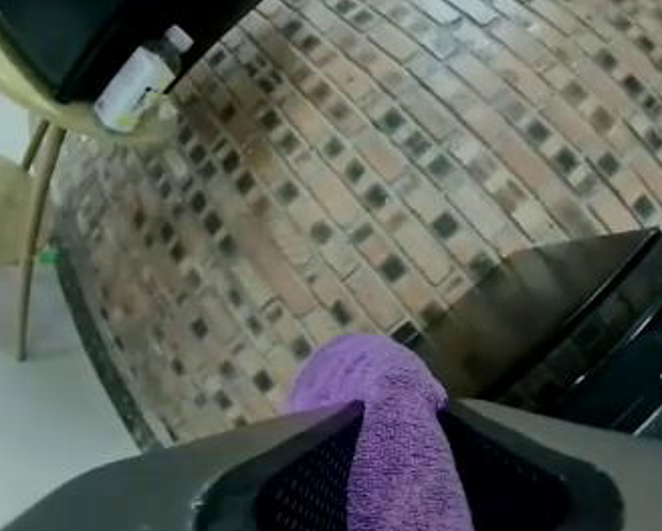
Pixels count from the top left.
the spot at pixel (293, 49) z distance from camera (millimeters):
608
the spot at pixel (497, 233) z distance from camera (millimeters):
470
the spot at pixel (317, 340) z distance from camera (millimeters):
593
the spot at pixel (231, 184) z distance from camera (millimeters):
661
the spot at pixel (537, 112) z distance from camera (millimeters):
431
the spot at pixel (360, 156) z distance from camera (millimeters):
555
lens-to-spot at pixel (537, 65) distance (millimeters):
423
